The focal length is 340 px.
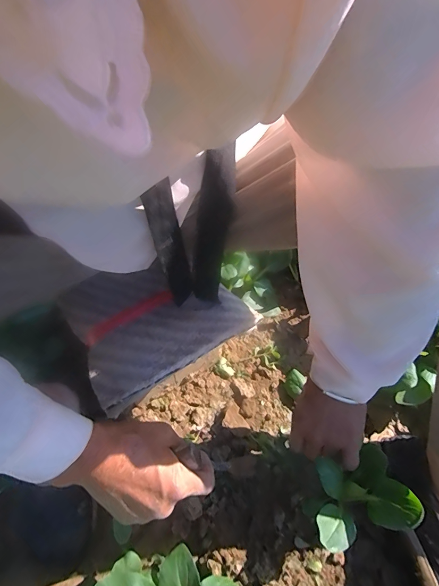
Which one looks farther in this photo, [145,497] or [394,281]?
[145,497]

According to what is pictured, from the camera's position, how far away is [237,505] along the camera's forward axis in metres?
0.438

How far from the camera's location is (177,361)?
35.7cm

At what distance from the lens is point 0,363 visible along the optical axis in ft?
0.825

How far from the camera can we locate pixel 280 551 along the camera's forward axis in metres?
0.408

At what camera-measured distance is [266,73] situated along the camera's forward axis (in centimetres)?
11.8

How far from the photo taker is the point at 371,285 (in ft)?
0.777

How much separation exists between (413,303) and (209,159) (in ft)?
0.622

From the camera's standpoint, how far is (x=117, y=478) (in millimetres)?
278

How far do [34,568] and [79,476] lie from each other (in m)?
0.267

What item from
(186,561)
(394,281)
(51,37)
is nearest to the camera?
(51,37)

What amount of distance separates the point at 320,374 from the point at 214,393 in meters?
0.220

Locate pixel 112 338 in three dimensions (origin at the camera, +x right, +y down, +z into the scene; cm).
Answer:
(-12.0, 5.1, 38.0)

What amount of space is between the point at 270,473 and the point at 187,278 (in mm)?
297

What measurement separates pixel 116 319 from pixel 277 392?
0.278m

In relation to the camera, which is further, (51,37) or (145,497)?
(145,497)

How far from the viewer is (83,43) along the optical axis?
103mm

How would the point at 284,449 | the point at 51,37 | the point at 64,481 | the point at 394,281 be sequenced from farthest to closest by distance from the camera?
the point at 284,449, the point at 64,481, the point at 394,281, the point at 51,37

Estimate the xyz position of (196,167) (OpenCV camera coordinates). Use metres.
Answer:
(-0.019, -0.104, 0.281)

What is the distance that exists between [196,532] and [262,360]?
255mm

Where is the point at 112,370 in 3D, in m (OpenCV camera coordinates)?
(-0.113, 0.082, 0.358)

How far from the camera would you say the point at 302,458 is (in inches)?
18.31

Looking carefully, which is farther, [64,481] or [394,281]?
[64,481]
